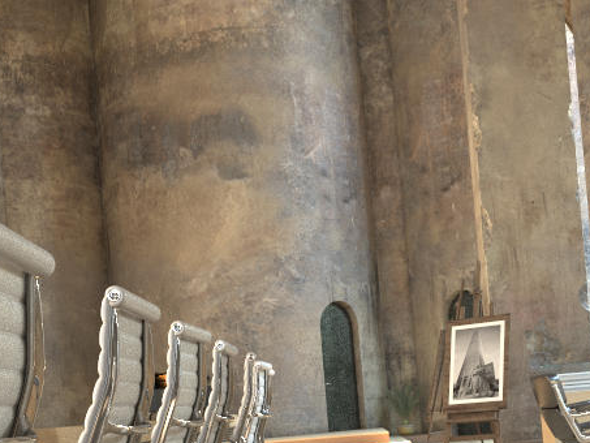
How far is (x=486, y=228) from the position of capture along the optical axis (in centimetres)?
1311

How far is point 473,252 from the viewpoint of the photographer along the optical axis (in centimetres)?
1996

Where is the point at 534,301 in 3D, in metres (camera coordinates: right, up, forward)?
(2.67, -0.90, 12.90)

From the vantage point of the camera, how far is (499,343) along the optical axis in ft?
36.7

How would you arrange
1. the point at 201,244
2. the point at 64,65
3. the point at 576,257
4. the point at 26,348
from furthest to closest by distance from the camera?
the point at 64,65 > the point at 201,244 > the point at 576,257 > the point at 26,348

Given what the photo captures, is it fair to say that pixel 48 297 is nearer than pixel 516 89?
No

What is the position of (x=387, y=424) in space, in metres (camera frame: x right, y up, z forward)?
(1.71, -3.70, 20.81)

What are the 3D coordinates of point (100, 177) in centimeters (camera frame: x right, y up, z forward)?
(-367, 81, 2190)

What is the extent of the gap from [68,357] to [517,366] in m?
10.0

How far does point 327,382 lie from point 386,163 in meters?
4.43

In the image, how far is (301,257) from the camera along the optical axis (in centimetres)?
1991

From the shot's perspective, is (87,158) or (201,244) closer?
(201,244)

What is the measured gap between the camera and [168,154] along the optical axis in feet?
66.3

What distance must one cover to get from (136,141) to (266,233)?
2.95 m

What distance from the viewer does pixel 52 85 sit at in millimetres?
21224

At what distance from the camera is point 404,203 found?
2158 centimetres

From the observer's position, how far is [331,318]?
2026 centimetres

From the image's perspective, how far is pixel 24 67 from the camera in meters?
20.9

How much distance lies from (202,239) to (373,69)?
4905mm

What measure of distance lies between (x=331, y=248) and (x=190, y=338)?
17.1 metres

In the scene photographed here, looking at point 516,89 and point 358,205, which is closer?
point 516,89

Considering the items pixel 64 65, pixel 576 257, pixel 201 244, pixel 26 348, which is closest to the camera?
pixel 26 348

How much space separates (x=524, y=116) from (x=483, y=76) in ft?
2.11
